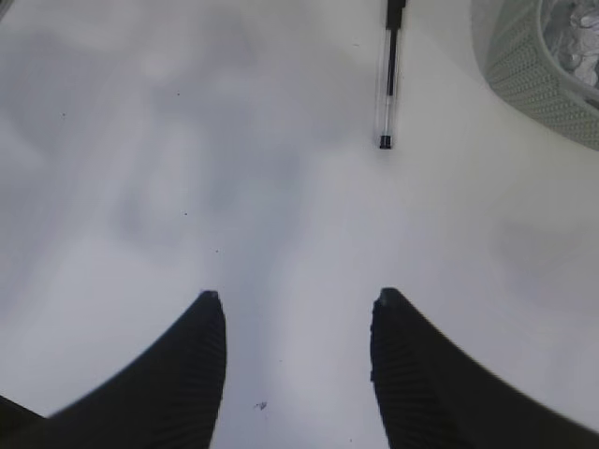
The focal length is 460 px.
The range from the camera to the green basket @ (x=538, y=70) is 0.249 m.
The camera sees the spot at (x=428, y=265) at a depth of 0.322 m.
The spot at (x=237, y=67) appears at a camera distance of 0.319 m.
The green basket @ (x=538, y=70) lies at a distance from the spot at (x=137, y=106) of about 0.249 m.
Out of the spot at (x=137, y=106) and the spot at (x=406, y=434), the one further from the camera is the spot at (x=137, y=106).
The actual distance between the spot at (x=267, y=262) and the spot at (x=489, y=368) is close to 0.172 m.
